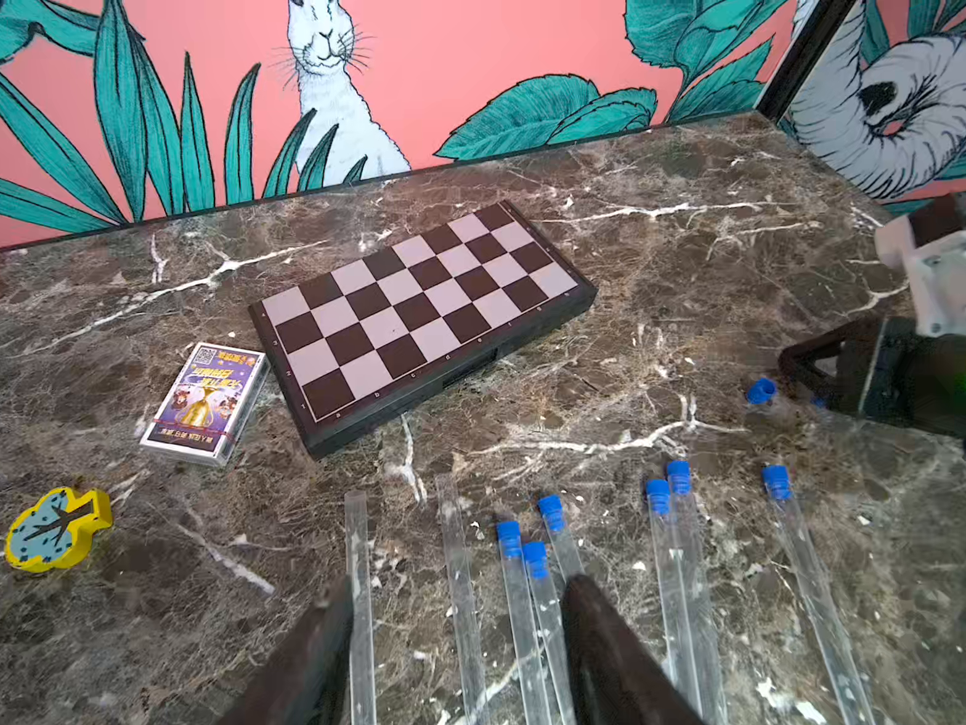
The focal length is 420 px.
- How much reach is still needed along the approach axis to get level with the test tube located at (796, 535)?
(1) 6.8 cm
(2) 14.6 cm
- 2
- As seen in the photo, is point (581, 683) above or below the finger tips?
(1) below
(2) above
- 1
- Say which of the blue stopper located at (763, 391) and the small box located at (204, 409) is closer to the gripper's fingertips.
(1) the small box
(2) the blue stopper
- 1
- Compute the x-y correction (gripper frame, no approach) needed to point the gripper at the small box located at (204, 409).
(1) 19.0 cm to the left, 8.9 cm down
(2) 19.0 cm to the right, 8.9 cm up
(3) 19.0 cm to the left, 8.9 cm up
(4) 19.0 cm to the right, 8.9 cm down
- 1
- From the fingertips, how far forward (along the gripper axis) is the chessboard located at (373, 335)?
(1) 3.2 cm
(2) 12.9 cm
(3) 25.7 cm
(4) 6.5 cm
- 3
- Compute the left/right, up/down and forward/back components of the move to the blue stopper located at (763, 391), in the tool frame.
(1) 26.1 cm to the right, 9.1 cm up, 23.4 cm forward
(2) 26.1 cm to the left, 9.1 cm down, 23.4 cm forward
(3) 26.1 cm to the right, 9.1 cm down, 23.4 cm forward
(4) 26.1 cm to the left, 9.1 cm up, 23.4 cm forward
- 3
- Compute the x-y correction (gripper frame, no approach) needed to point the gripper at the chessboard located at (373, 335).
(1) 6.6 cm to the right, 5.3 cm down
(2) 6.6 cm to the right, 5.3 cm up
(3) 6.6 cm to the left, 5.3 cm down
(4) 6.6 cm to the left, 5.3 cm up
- 3
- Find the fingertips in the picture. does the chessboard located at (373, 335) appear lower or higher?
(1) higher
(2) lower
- 1
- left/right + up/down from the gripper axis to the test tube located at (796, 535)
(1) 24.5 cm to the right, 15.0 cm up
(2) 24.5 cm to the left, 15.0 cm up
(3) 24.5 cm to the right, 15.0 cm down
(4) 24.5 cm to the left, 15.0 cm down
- 3
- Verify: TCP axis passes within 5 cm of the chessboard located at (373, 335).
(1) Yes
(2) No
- 2
